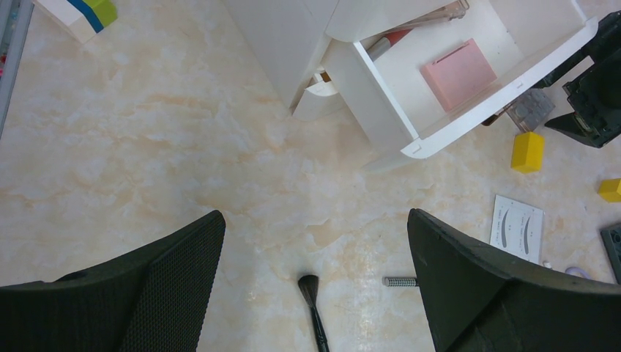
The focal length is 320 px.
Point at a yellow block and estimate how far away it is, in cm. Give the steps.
Pixel: (529, 144)
Edges: (525, 173), (531, 132)
Span in pixels = √((531 - 525)² + (173 - 132)²) = 41 px
Physical span ≈ 5.7 cm
Depth = focal length × physical span / span in pixels = 320 × 5.7 / 41 = 44.5 cm
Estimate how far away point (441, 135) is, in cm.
24.2
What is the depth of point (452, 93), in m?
0.32
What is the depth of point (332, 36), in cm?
23.6
